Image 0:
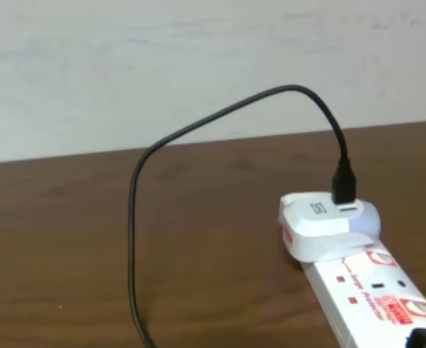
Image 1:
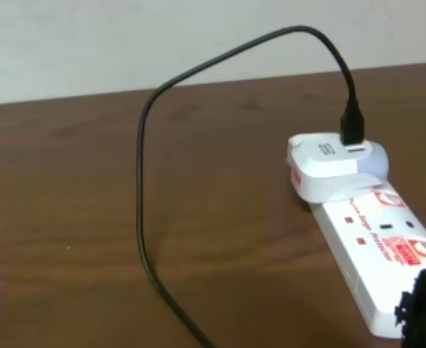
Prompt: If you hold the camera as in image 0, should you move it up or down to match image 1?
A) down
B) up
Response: A

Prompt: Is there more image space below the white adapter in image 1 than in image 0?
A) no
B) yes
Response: B

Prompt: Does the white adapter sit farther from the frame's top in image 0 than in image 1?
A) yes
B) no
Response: A

